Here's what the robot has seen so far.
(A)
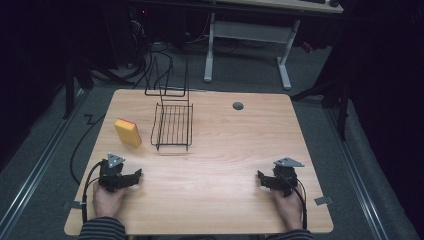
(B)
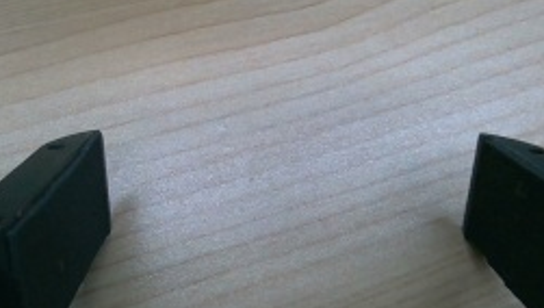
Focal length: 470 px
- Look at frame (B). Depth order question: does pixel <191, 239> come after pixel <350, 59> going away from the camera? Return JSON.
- {"value": false}
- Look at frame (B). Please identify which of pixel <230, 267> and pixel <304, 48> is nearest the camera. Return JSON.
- {"value": "pixel <230, 267>"}
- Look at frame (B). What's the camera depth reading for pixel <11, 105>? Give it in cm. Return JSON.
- {"value_cm": 11.3}
